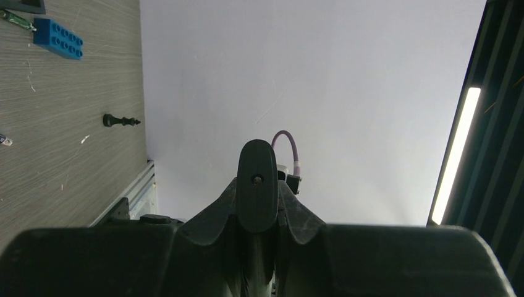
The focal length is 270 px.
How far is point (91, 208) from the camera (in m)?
0.47
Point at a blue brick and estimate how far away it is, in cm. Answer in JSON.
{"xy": [53, 37], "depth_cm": 33.0}
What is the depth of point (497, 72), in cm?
194.2
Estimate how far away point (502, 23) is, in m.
1.89
